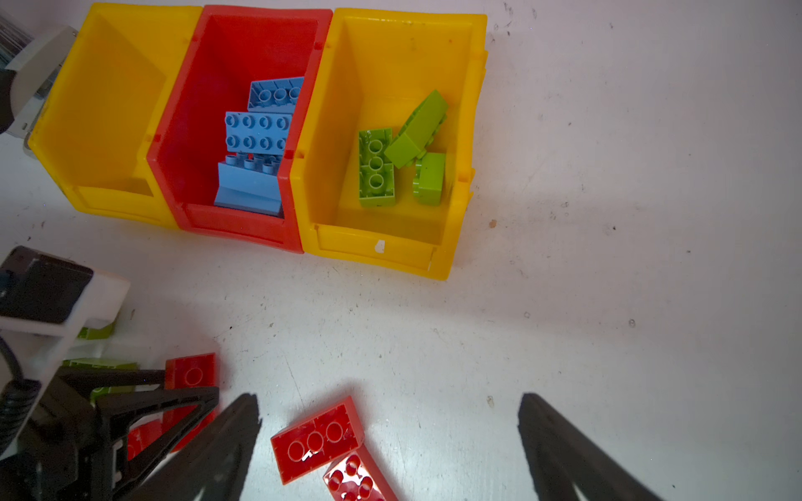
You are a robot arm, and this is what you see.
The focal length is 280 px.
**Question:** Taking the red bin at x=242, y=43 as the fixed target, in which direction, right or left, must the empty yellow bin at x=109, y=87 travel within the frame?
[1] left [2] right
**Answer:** [2]

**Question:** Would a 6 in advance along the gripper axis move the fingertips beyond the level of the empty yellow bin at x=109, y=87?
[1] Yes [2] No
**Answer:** [2]

